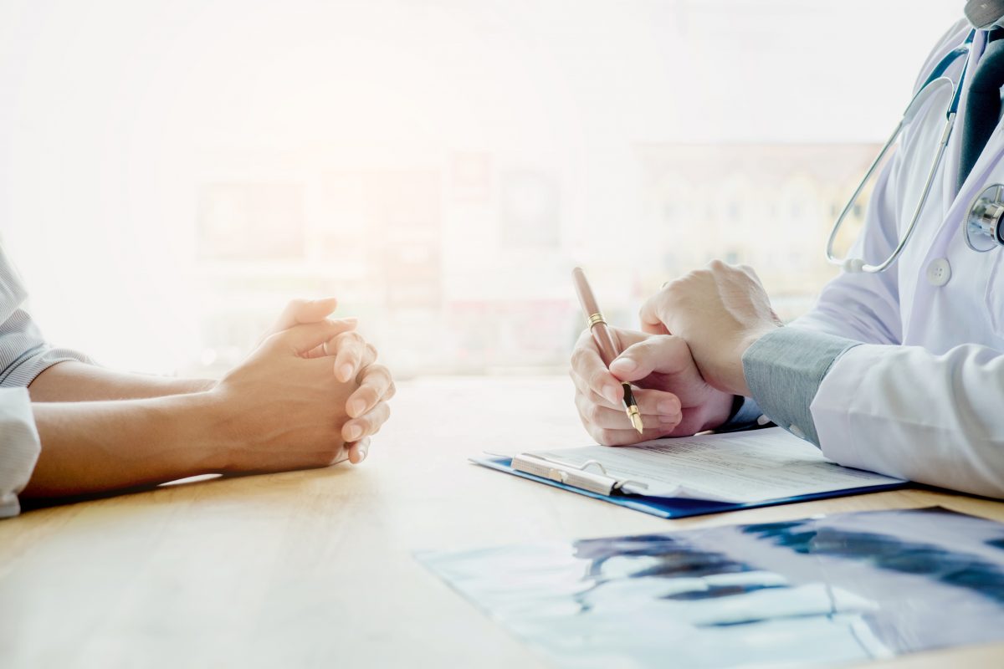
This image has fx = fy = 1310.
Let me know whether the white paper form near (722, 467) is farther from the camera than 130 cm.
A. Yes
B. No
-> B
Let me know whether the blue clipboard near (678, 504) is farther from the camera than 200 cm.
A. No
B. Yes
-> A
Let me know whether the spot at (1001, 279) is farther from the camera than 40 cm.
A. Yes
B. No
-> A
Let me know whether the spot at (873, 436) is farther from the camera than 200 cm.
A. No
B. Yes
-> A
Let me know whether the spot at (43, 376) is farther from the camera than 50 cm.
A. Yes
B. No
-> A
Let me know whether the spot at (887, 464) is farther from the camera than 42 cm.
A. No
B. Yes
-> B
